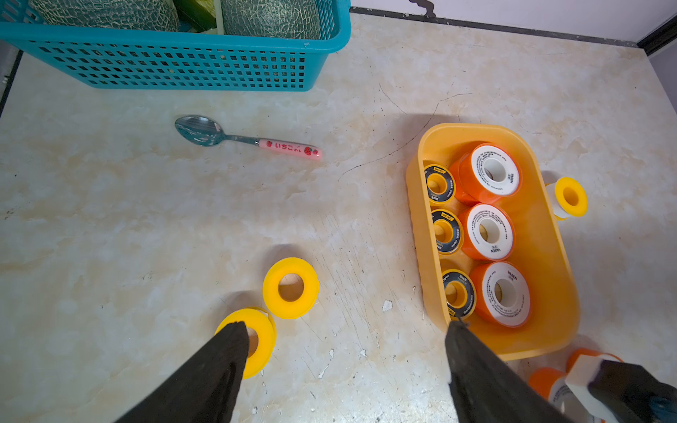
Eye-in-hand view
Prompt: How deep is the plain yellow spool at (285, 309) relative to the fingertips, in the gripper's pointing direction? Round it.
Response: 10 centimetres from the fingertips.

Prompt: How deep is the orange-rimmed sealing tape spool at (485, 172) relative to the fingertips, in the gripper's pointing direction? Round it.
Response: 23 centimetres from the fingertips.

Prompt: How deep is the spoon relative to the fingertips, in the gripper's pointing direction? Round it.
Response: 23 centimetres from the fingertips.

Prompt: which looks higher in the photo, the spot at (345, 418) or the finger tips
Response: The finger tips are higher in the photo.

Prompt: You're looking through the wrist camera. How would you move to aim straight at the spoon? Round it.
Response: 17 centimetres left and 4 centimetres up should do it.

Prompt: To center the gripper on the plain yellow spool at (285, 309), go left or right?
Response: The answer is left.

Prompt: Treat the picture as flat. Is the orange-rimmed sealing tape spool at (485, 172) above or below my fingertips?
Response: The orange-rimmed sealing tape spool at (485, 172) appears above the fingertips in the picture.

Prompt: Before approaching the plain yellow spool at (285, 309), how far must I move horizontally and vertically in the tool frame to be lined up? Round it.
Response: To center the plain yellow spool at (285, 309) on the tool axis, the gripper moves 6 centimetres left and 11 centimetres down.

